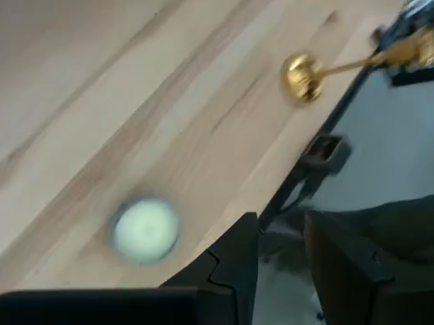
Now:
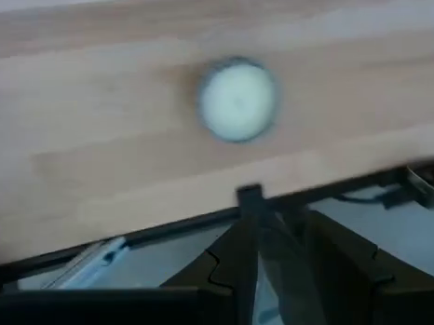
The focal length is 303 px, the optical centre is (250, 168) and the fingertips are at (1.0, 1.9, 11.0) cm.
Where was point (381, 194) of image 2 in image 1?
[301, 188]
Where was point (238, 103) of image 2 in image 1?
[148, 230]
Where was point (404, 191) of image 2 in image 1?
[314, 174]
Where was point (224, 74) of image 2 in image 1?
[128, 217]
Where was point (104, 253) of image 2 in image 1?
out of view
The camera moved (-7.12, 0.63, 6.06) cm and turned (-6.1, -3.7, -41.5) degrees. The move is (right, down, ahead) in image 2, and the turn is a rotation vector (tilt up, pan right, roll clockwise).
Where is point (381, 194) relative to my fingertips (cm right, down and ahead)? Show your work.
Same point in image 1: (301, 188)
Lens distortion: small
Corrected for the turn = (301, 188) rotated by (6.1, 3.7, 41.5) degrees = (304, 194)
Disparity in x = 304 - 381 = -77 px
Pixels from centre = 304 - 250 = 54 px
Depth = (focal length * move right - pixels from centre * move ahead) / disparity = (303 * (-7.12) - 54 * 6.06) / (-77) = (-2157.36 - 327.24) / (-77) = -2484.6 / (-77) = 32.3 cm
Right of the camera = (x - centre x) * depth / focal length = (381 - 250) * 32.3 / 303 = 14.0 cm
Down from the camera = (y - centre y) * depth / focal length = (194 - 168) * 32.3 / 303 = 2.8 cm
From the fingertips = (right, down, depth) - fingertips = (14.0, 2.8, 32.3) - (1.0, 1.9, 11.0) = (13.0, 0.9, 21.3) cm
Between the fingers? no
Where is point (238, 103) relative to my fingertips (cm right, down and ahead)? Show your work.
Same point in image 1: (148, 230)
Lens distortion: small
Corrected for the turn = (148, 230) rotated by (6.1, 3.7, 41.5) degrees = (164, 125)
Disparity in x = 164 - 238 = -74 px
Pixels from centre = 164 - 250 = -86 px
Depth = (focal length * move right - pixels from centre * move ahead) / disparity = (303 * (-7.12) - (-86) * 6.06) / (-74) = (-2157.36 - (-521.16)) / (-74) = -1636.2 / (-74) = 22.1 cm
Right of the camera = (x - centre x) * depth / focal length = (238 - 250) * 22.1 / 303 = -0.9 cm
Down from the camera = (y - centre y) * depth / focal length = (103 - 168) * 22.1 / 303 = -4.7 cm
From the fingertips = (right, down, depth) - fingertips = (-0.9, -4.7, 22.1) - (1.0, 1.9, 11.0) = (-1.9, -6.6, 11.1) cm
Between the fingers? no
